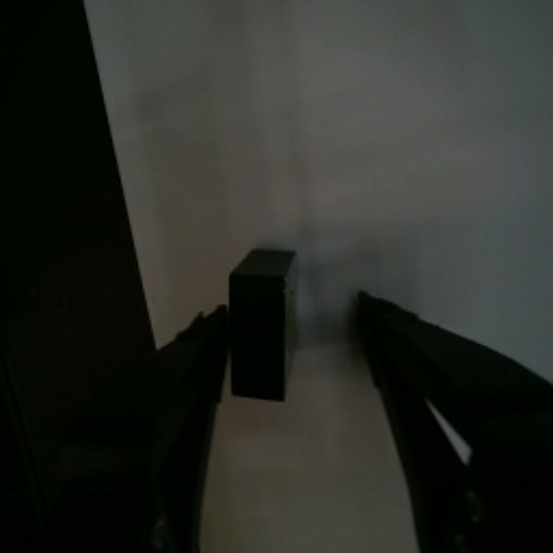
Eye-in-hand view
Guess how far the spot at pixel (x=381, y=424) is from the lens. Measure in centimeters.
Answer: about 15.5 cm
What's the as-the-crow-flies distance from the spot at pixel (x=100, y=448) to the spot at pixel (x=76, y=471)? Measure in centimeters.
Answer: about 0.6 cm
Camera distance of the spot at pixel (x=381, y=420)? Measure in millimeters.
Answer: about 155 mm
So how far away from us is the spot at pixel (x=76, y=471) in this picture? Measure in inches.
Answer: about 2.7 in
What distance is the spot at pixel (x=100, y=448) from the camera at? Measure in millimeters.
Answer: about 70 mm
